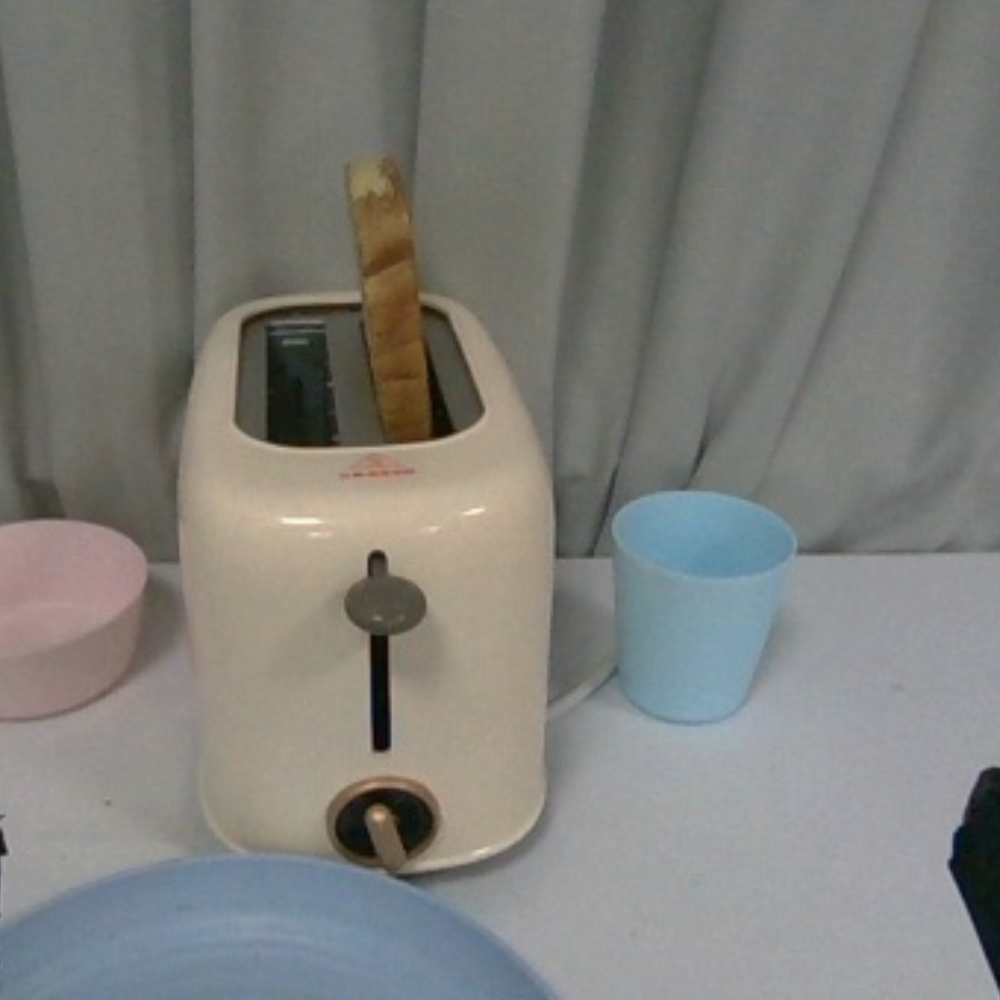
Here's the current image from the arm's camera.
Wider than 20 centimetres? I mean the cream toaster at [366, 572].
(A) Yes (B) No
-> B
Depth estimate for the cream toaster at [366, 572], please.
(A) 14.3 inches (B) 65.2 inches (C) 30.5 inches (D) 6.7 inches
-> A
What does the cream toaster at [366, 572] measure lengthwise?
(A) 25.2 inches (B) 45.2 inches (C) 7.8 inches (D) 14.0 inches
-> C
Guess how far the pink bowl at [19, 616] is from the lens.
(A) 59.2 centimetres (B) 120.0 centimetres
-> A
